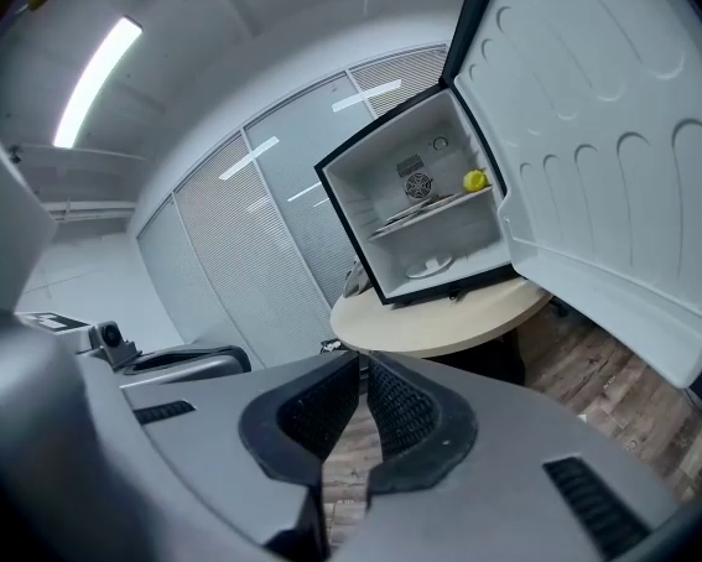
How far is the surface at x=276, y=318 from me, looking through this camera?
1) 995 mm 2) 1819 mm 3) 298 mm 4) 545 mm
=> 2)
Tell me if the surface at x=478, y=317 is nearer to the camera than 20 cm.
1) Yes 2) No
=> 2)
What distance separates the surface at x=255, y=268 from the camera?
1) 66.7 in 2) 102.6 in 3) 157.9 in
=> 1)
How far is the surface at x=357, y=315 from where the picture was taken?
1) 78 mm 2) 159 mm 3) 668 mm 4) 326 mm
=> 3)
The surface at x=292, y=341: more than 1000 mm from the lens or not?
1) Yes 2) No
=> 1)
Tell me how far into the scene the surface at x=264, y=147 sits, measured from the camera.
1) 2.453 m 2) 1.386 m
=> 2)
